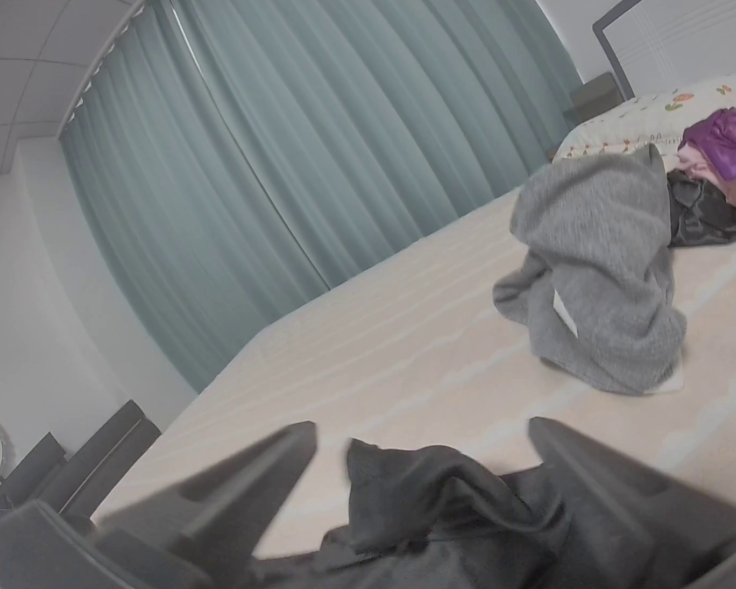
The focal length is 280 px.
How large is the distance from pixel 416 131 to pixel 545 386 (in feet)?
4.28

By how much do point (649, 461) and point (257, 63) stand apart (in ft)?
6.04

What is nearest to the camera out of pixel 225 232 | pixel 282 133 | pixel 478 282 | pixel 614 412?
pixel 614 412

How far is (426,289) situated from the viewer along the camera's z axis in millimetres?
501

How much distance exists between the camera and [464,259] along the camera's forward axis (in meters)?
0.52

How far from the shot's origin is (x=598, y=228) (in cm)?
14.4

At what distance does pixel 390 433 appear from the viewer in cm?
22.9

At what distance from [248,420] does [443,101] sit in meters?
1.39

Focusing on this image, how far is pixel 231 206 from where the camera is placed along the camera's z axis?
1.49m

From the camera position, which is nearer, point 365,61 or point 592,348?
point 592,348

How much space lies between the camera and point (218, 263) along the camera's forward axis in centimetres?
163.8

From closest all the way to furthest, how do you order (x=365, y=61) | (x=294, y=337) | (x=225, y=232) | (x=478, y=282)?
(x=478, y=282), (x=294, y=337), (x=365, y=61), (x=225, y=232)

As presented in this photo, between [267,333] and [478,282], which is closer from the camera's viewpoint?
[478,282]

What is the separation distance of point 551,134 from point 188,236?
7.061 feet

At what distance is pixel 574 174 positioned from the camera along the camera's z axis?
0.599 feet

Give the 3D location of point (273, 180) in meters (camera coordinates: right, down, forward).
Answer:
(-0.513, -0.587, 1.389)

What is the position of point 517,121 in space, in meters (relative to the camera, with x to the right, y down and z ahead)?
(0.695, -0.837, 1.070)

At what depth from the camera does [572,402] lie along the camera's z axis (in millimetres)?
142

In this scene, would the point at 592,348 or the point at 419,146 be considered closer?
the point at 592,348

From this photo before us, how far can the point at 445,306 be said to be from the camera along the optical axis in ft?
1.26

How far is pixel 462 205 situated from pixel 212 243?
1.45 metres

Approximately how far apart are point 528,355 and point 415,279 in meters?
0.41

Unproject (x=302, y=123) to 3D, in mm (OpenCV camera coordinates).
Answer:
(-354, -843, 1253)
